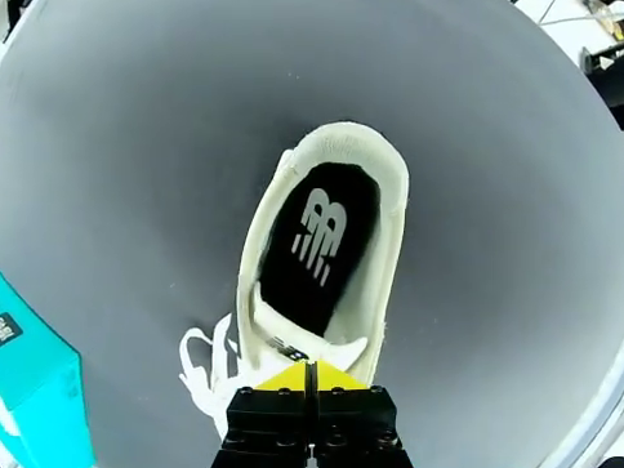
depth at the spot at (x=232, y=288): 22 cm
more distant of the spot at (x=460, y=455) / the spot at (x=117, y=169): The spot at (x=460, y=455)
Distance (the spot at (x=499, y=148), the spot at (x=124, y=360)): 45 cm
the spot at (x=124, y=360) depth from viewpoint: 22 cm
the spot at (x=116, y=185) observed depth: 21 cm
